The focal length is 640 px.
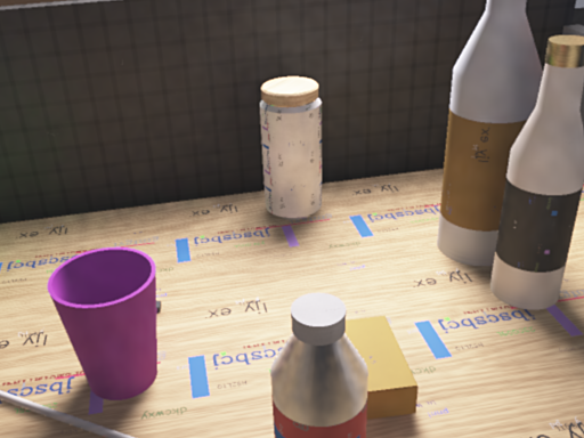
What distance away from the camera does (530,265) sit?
1.845ft

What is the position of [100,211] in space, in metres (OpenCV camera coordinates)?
(-0.233, -0.009, 0.773)

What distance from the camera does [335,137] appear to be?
0.822 meters

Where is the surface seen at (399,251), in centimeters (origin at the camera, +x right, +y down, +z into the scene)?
(11.2, 3.4, 67.4)

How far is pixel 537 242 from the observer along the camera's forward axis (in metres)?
0.550

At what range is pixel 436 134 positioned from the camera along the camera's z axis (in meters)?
0.851

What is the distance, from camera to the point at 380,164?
2.804 ft

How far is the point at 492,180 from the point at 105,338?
0.371 meters

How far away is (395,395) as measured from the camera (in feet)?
1.526

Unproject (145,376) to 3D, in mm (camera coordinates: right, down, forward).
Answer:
(-115, 124, 497)

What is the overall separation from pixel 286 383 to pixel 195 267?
32.2 cm

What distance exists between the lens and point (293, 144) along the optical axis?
2.258 feet

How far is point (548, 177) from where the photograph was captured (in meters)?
0.521

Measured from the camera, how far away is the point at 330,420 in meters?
0.353

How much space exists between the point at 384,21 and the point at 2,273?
1.690ft
